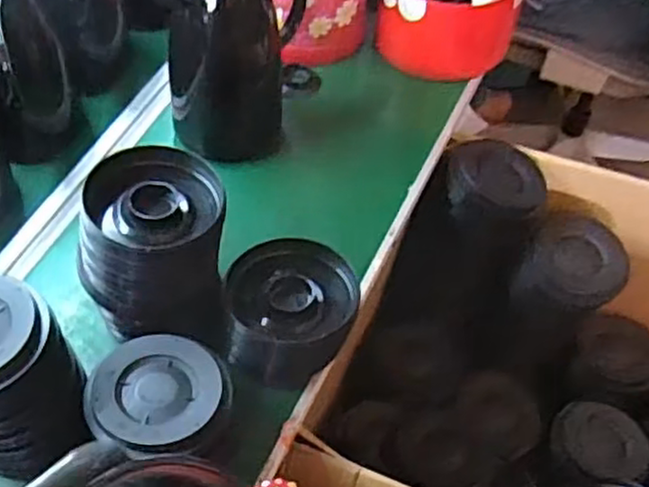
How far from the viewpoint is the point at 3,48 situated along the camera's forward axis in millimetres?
711

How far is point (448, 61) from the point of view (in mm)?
977

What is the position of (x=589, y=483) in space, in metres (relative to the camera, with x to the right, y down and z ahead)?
(0.319, 0.297, 0.892)

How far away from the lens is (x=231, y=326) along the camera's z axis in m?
0.648

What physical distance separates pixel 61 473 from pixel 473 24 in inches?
31.90

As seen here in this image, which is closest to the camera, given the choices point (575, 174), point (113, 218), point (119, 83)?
point (113, 218)

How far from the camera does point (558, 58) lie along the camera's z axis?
4.922 feet

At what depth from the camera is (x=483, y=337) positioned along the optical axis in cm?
97.0

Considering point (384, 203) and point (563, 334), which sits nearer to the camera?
point (384, 203)

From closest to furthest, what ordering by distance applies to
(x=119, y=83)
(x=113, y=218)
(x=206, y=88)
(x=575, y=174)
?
(x=113, y=218), (x=206, y=88), (x=119, y=83), (x=575, y=174)

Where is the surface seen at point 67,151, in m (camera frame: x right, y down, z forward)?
(-0.321, -0.113, 0.873)

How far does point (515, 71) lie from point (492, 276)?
1114 mm

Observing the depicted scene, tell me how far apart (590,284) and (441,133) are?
256mm

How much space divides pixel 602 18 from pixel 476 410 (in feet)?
2.666

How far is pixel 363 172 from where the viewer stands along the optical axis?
2.849 feet

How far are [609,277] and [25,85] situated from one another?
72.0 centimetres

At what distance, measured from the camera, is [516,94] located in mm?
1975

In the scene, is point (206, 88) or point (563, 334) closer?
point (206, 88)

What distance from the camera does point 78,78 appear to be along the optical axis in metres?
0.869

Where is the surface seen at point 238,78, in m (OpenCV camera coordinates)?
(-0.098, -0.174, 0.804)

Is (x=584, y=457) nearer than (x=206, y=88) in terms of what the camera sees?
No

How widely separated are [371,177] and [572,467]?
0.449 meters

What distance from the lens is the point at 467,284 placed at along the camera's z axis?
3.171 feet
